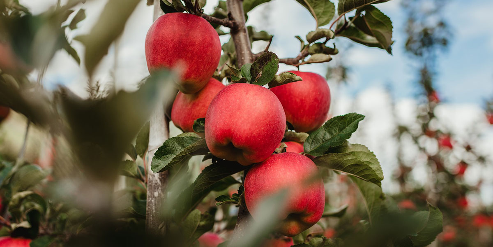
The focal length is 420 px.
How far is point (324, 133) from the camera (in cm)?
43.0
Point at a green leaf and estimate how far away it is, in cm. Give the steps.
Location: (206, 185)
Endpoints: (176, 212), (236, 162)
Span in the image = √((236 - 176)² + (212 - 162)²) = 78 px
Actual span ≈ 7.8 cm
Distance = focal length × actual span / span in the image = 420 × 7.8 / 78 = 42.0 cm
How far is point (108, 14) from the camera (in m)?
0.187
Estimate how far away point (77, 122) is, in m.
0.174
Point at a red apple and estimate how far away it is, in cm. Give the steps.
Location: (245, 123)
Endpoints: (214, 154), (274, 95)
Span in the image = √((274 - 214)² + (154 - 95)²) = 84 px
Actual span ≈ 7.6 cm
Distance = focal length × actual span / span in the image = 420 × 7.6 / 84 = 38.0 cm
